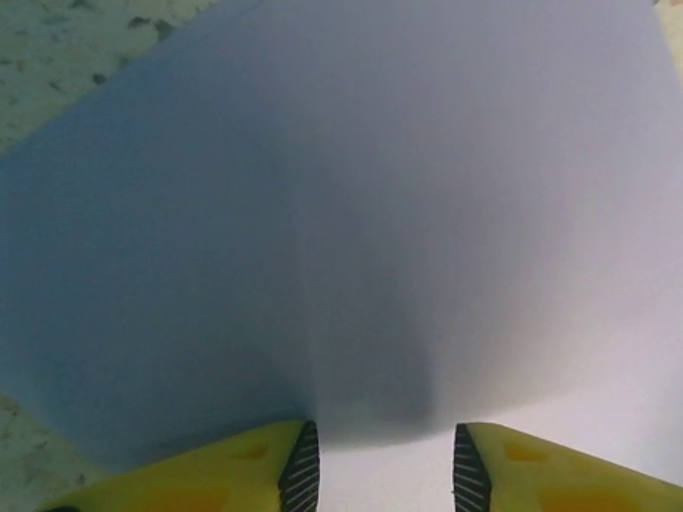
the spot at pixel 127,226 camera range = 0.074 m
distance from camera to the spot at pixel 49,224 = 0.071 m
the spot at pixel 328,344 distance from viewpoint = 0.090 m
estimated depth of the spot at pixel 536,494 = 0.067 m
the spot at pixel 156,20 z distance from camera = 0.068 m
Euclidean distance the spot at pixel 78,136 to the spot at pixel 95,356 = 0.029 m
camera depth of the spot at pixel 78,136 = 0.069 m
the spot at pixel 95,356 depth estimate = 0.078 m
